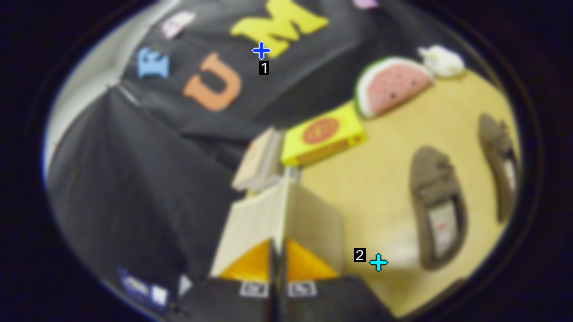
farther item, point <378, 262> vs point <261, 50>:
point <261, 50>
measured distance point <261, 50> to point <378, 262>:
885 mm
